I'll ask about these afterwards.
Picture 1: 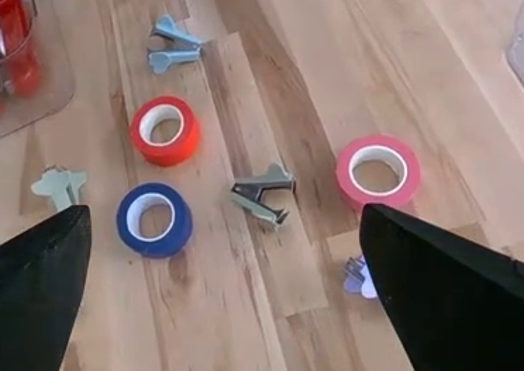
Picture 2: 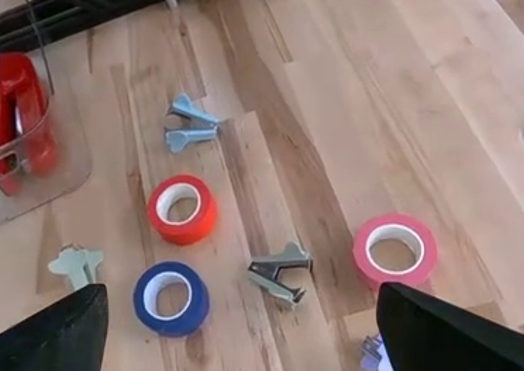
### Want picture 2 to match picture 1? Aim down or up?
down

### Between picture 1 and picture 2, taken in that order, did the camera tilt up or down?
up

